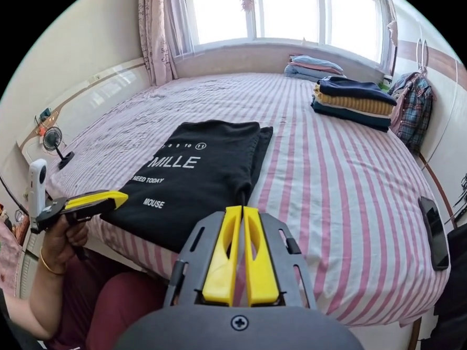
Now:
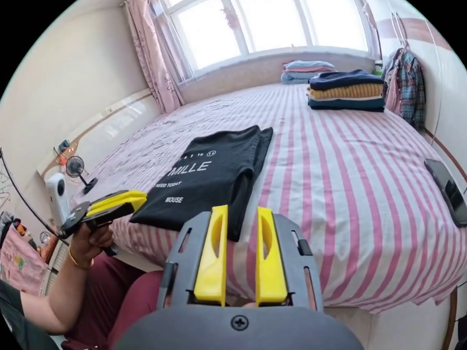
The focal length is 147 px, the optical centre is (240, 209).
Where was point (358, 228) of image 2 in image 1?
[349, 269]
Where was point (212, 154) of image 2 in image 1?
[201, 148]
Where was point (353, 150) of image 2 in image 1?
[355, 175]
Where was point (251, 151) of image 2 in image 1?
[248, 155]
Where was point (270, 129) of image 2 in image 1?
[270, 129]
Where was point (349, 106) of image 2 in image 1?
[354, 119]
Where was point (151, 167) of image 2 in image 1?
[130, 149]
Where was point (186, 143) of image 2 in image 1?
[173, 126]
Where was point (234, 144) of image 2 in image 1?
[228, 140]
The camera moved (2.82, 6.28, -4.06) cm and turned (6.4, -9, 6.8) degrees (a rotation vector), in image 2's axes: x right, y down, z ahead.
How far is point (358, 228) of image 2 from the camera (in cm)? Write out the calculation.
In image 1: (349, 269)
Lens distortion: too large to triangulate
Estimated depth ≈ 19.1 cm
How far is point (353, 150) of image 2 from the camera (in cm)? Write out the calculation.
In image 1: (355, 175)
Lens distortion: too large to triangulate
Estimated depth ≈ 29.8 cm
